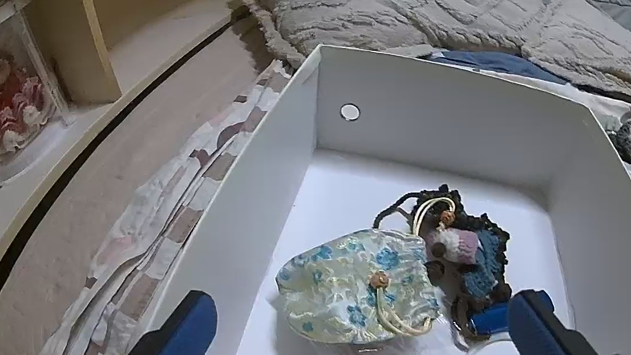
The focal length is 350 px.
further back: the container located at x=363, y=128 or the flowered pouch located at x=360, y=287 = the container
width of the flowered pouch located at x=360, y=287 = 0.090m
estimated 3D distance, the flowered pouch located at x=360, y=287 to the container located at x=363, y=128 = 0.167m
